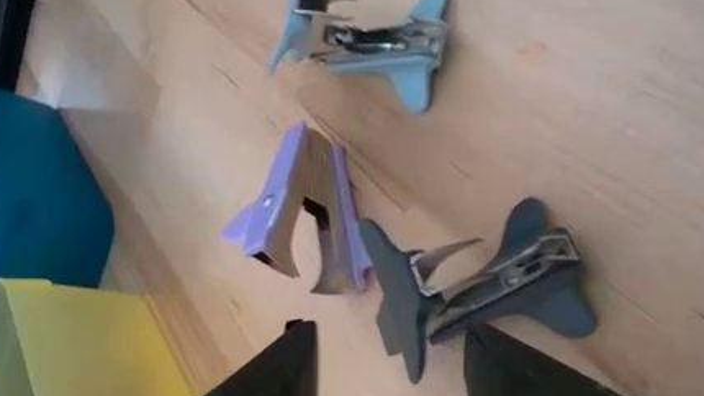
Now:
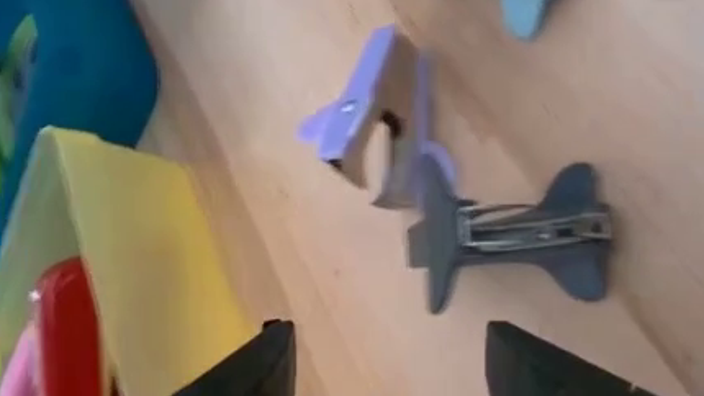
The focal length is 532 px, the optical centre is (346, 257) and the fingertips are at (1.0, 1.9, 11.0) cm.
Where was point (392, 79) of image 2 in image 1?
[306, 168]
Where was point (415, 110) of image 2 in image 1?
[337, 196]
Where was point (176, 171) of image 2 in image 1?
[136, 303]
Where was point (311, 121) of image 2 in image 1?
[235, 222]
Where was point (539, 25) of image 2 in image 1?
[430, 96]
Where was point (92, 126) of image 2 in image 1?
[46, 273]
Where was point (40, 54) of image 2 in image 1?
out of view
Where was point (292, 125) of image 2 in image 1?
[219, 229]
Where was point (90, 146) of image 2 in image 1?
[43, 291]
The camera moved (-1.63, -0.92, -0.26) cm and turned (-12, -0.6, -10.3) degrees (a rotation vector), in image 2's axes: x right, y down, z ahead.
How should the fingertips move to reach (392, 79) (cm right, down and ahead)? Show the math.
In image 1: (306, 168)
Lens distortion: small
Without the rotation = (306, 168) rotated by (12, 0.6, 10.3) degrees = (337, 42)
Shift in x = 337 - 392 = -55 px
Pixels from centre = 337 - 346 = -9 px
Depth = (focal length × move right - pixels from centre × move ahead) / shift = (532 × (-1.63) - (-9) × (-0.26)) / (-55) = (-867.16 - 2.34) / (-55) = -869.5 / (-55) = 15.8 cm
Right of the camera = (x - centre x) × depth / focal length = (392 - 346) × 15.8 / 532 = 1.4 cm
Down from the camera = (y - centre y) × depth / focal length = (79 - 257) × 15.8 / 532 = -5.3 cm
From the fingertips = (right, down, depth) - fingertips = (1.4, -5.3, 15.8) - (1.0, 1.9, 11.0) = (0.4, -7.2, 4.8) cm
Between the fingers? no
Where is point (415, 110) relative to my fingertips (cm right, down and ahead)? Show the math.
In image 1: (337, 196)
Lens distortion: small
Without the rotation = (337, 196) rotated by (12, 0.6, 10.3) degrees = (364, 79)
Shift in x = 364 - 415 = -51 px
Pixels from centre = 364 - 346 = 18 px
Depth = (focal length × move right - pixels from centre × move ahead) / shift = (532 × (-1.63) - 18 × (-0.26)) / (-51) = (-867.16 - (-4.68)) / (-51) = -862.48 / (-51) = 16.9 cm
Right of the camera = (x - centre x) × depth / focal length = (415 - 346) × 16.9 / 532 = 2.2 cm
Down from the camera = (y - centre y) × depth / focal length = (110 - 257) × 16.9 / 532 = -4.7 cm
From the fingertips = (right, down, depth) - fingertips = (2.2, -4.7, 16.9) - (1.0, 1.9, 11.0) = (1.2, -6.6, 5.9) cm
Between the fingers? no
